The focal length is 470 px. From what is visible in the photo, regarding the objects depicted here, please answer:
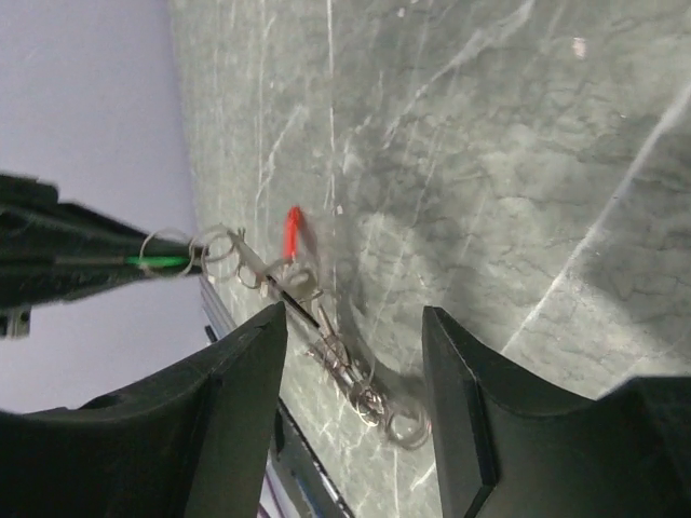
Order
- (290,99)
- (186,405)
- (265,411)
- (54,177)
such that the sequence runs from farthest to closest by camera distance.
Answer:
(54,177) > (290,99) > (265,411) > (186,405)

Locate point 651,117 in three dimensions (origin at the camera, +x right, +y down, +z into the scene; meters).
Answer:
(0.080, -0.037, 0.117)

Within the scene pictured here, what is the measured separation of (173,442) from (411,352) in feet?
0.634

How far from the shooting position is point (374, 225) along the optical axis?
257 mm

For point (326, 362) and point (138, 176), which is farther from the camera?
point (138, 176)

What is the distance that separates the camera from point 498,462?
6.0 centimetres

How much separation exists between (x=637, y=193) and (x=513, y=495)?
0.099m

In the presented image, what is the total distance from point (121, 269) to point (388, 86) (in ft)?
0.483

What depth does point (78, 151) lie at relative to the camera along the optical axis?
68.0cm

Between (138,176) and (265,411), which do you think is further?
(138,176)

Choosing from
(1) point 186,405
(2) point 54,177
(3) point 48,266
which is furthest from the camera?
(2) point 54,177

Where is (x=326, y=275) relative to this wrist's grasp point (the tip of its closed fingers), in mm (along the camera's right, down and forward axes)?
(-16, -6, 181)

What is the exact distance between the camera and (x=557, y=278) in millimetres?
154

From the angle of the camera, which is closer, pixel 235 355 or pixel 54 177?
pixel 235 355

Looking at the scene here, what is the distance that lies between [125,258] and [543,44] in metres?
0.186

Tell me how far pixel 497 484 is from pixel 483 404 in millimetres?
12

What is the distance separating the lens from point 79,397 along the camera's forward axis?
80.3cm

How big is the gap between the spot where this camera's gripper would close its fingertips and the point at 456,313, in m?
0.074

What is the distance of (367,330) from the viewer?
290mm

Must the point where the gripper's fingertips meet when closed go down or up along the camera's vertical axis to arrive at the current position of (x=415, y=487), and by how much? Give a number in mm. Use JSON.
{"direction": "down", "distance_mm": 118}

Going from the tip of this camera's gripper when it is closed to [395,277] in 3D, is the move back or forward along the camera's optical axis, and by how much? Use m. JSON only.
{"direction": "forward", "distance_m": 0.098}

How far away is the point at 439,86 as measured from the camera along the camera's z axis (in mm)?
188

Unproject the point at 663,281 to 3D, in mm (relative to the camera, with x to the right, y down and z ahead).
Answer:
(87, 6, 122)

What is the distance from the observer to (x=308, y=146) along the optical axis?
1.035 feet

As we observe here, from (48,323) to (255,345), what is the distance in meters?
0.770

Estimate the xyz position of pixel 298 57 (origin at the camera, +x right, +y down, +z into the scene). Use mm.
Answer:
(-30, -129, 302)

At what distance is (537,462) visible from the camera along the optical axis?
52 millimetres
